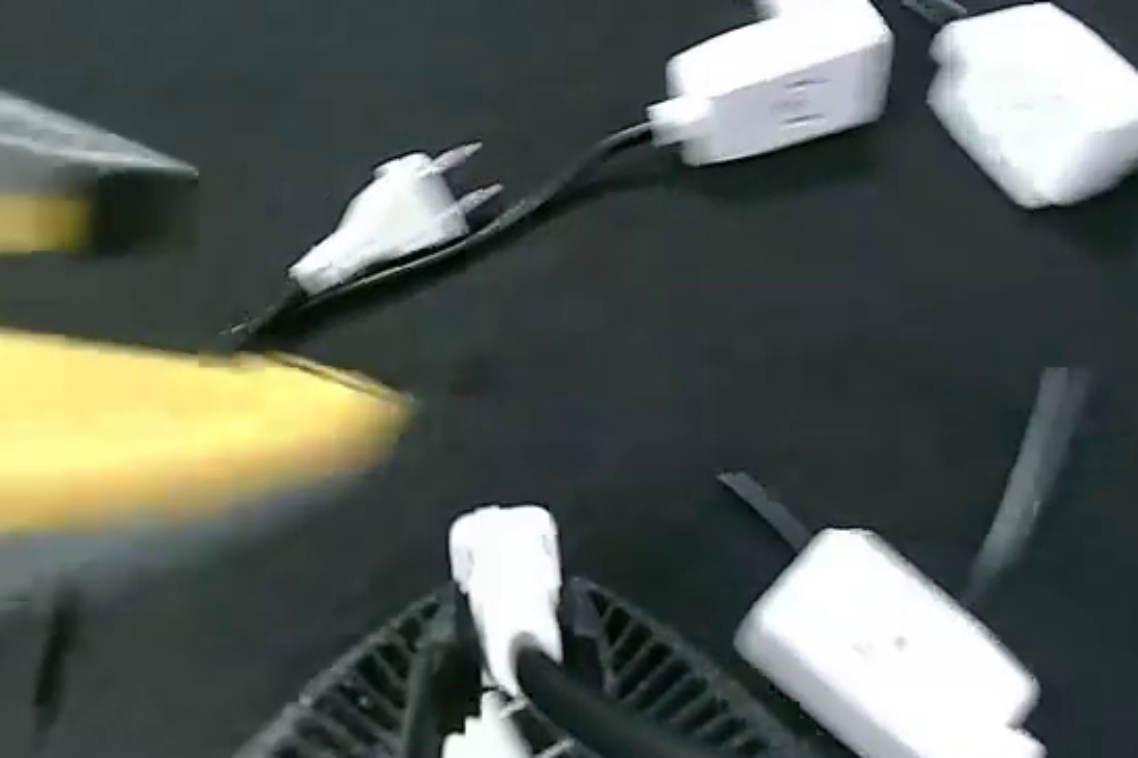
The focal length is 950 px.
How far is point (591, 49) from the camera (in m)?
0.30
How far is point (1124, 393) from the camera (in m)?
0.23
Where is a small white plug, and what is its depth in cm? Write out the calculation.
Position in the image: (406, 214)
Edge pixels: (373, 176), (404, 256)
Apparent size = √((404 - 373)² + (256 - 176)²) = 86 px
Real size ≈ 2.3 cm
Distance from the camera = focal length × real size / apparent size = 950 × 2.3 / 86 = 25.4 cm
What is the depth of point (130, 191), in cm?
13.3
